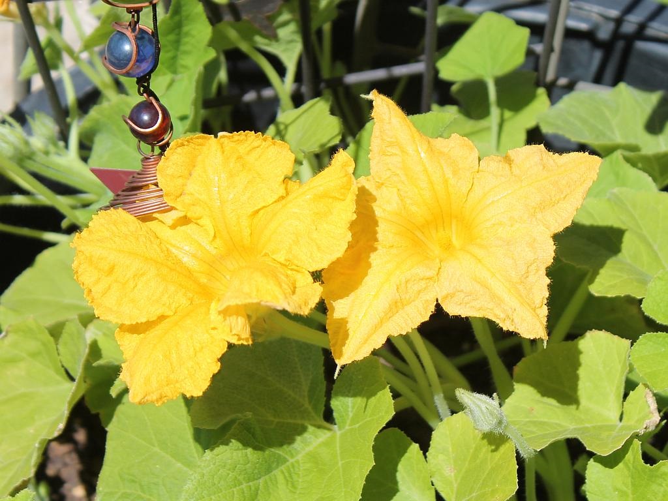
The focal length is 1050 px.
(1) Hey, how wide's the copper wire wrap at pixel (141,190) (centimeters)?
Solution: 2.9 cm.
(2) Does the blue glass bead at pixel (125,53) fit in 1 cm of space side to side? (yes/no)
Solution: No.
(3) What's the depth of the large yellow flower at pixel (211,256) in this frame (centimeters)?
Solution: 44.6 cm.
